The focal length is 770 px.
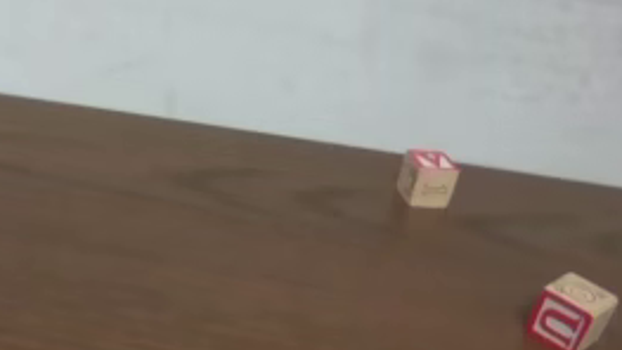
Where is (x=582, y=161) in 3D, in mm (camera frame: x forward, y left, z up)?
(644, -209, 8)

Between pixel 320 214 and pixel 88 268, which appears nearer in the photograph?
pixel 88 268

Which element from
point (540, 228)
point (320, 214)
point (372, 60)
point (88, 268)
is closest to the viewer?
point (88, 268)

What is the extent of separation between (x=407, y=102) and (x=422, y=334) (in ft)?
0.787

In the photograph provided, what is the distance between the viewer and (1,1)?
1.873 feet

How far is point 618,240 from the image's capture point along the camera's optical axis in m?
0.572

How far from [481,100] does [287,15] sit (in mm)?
162

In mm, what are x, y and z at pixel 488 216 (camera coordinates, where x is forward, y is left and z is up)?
(568, -122, -30)

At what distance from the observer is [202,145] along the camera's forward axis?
584 mm

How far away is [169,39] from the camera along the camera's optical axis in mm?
589

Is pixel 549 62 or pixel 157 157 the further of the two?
pixel 549 62

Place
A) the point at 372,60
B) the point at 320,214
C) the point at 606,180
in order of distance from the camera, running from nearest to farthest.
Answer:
the point at 320,214 < the point at 372,60 < the point at 606,180

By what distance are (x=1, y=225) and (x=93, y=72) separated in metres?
0.197

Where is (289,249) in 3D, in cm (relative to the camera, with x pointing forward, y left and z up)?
(47.6, 1.4, -4.6)

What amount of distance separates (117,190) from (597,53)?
363 mm

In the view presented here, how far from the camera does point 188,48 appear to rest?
592mm

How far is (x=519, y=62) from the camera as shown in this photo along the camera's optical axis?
1.994ft

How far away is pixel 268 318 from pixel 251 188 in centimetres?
14.7

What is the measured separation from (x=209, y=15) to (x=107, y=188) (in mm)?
162

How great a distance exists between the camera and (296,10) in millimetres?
584

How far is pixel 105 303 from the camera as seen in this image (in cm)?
39.0

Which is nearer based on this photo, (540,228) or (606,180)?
(540,228)

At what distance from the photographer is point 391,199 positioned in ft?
1.847
